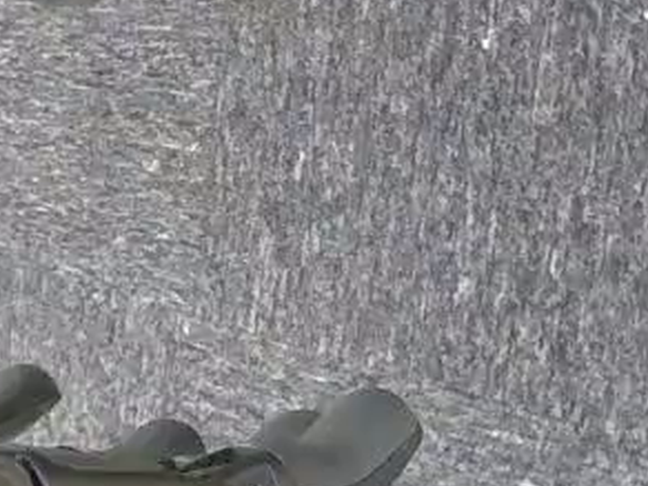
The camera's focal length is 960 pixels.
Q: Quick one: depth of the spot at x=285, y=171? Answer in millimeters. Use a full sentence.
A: From where the picture was taken, the spot at x=285, y=171 is about 687 mm away.
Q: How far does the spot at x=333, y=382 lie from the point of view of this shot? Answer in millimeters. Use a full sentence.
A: The range from the camera to the spot at x=333, y=382 is 691 mm.
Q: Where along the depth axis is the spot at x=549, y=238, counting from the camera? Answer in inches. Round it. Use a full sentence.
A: The distance from the camera to the spot at x=549, y=238 is 24 in.
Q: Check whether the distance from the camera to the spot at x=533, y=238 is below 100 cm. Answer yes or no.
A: yes
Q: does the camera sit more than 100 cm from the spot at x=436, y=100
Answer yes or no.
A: no
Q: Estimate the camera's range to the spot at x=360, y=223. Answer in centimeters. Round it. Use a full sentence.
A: The spot at x=360, y=223 is at a depth of 67 cm.
